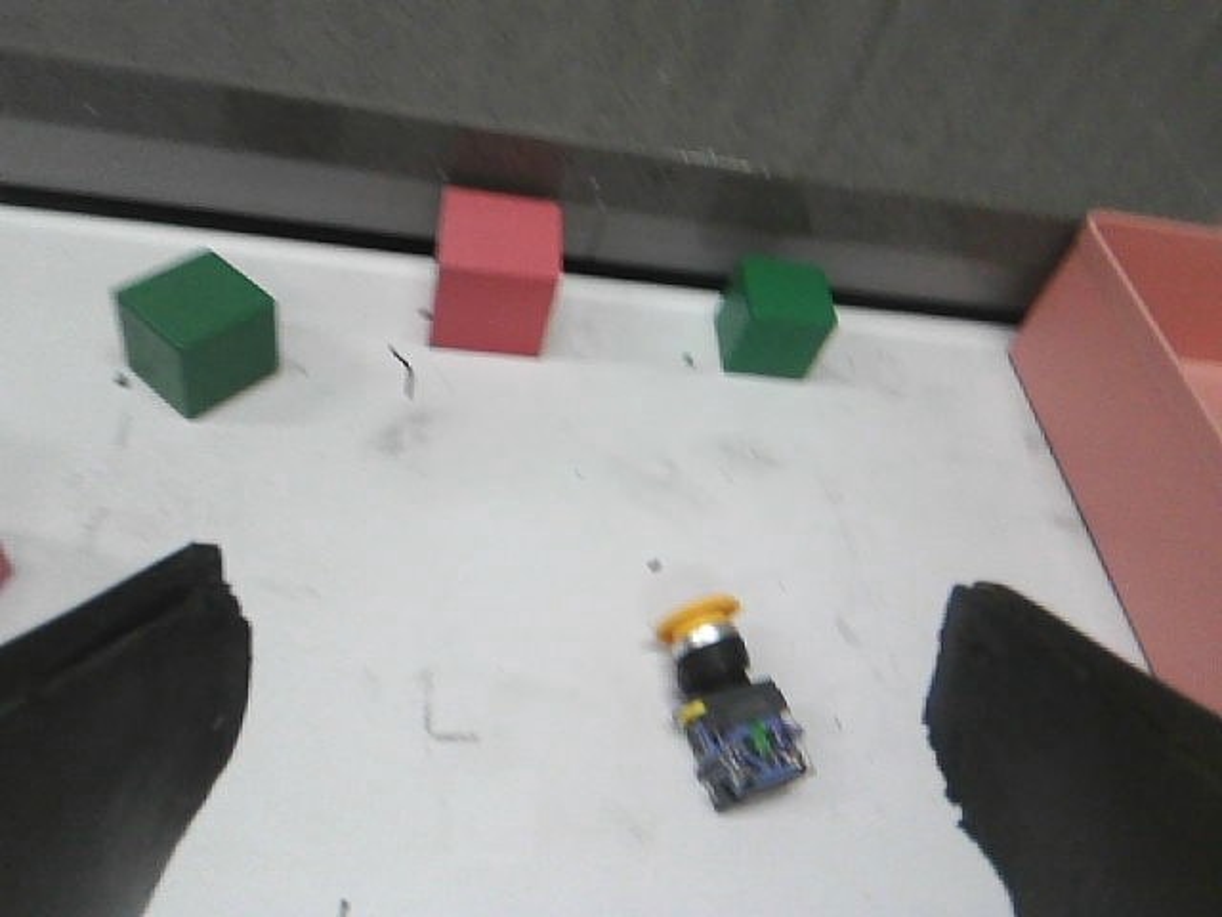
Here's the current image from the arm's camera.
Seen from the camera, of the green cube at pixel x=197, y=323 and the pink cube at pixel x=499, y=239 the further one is the pink cube.
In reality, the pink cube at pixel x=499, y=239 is 5.5 cm wide.
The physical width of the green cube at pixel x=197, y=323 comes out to 7.1 cm.
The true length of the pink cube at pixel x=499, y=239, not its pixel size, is 7.9 cm.
